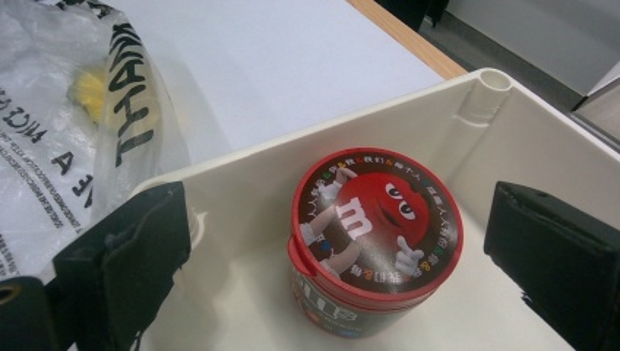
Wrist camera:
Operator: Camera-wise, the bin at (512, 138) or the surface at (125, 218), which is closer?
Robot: The surface at (125, 218).
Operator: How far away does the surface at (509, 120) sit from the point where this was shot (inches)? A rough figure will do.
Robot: Approx. 7 inches.
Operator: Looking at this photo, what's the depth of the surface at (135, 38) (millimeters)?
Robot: Approx. 215 millimeters.
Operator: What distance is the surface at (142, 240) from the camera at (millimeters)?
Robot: Approx. 60 millimeters.
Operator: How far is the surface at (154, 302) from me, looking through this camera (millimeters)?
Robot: Approx. 66 millimeters.
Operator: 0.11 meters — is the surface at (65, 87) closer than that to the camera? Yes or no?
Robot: No.
